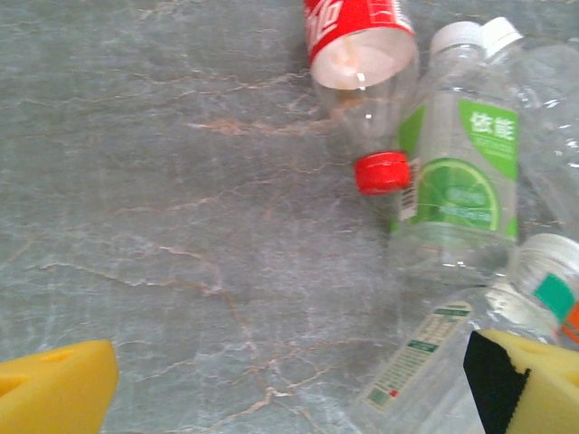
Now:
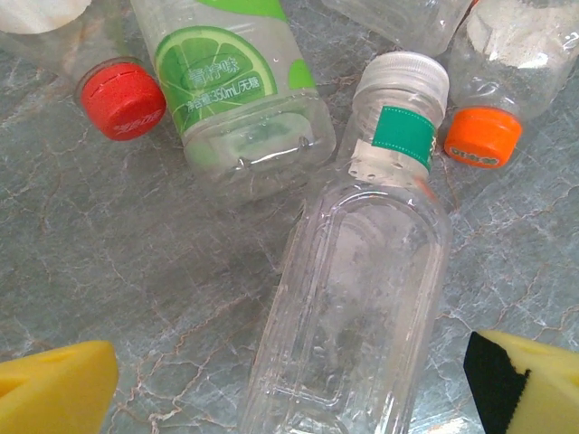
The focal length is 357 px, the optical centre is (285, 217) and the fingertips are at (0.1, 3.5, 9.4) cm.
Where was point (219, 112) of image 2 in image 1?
[458, 224]
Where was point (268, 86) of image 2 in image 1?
[494, 224]
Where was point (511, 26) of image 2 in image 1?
out of view
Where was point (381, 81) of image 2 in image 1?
[550, 252]
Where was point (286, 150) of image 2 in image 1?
[470, 266]
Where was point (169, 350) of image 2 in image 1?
[304, 348]
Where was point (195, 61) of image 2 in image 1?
[458, 184]
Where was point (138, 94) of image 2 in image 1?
[400, 178]
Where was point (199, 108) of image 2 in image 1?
[447, 215]
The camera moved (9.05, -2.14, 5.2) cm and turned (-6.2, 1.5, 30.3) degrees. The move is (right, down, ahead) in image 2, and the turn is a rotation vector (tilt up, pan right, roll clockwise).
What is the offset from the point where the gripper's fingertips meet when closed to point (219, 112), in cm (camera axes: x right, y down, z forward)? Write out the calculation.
Same point in image 1: (458, 224)
Lens distortion: small
Without the rotation = (458, 224) rotated by (6.2, -1.5, -30.3) degrees = (420, 101)
Parallax in x = 420 - 219 = 201 px
Pixels from centre = 420 - 285 = 135 px
Depth = (focal length * move right - pixels from centre * move ahead) / parallax = (357 * 9.05 - 135 * 5.2) / 201 = (3230.85 - 702) / 201 = 2528.85 / 201 = 12.6 cm
Right of the camera = (x - centre x) * depth / focal length = (219 - 285) * 12.6 / 357 = -2.3 cm
Down from the camera = (y - centre y) * depth / focal length = (112 - 217) * 12.6 / 357 = -3.7 cm
Offset = (right, down, depth) - fingertips = (-2.3, -3.7, 12.6) - (0.1, 3.5, 9.4) = (-2.4, -7.2, 3.2) cm
Would the fingertips close on that exact spot? no
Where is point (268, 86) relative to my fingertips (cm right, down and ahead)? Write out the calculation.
Same point in image 1: (494, 224)
Lens distortion: small
Without the rotation = (494, 224) rotated by (6.2, -1.5, -30.3) degrees = (451, 82)
Parallax in x = 451 - 268 = 183 px
Pixels from centre = 451 - 285 = 166 px
Depth = (focal length * move right - pixels from centre * move ahead) / parallax = (357 * 9.05 - 166 * 5.2) / 183 = (3230.85 - 863.2) / 183 = 2367.65 / 183 = 12.9 cm
Right of the camera = (x - centre x) * depth / focal length = (268 - 285) * 12.9 / 357 = -0.6 cm
Down from the camera = (y - centre y) * depth / focal length = (86 - 217) * 12.9 / 357 = -4.7 cm
Offset = (right, down, depth) - fingertips = (-0.6, -4.7, 12.9) - (0.1, 3.5, 9.4) = (-0.7, -8.2, 3.5) cm
Would the fingertips close on that exact spot? no
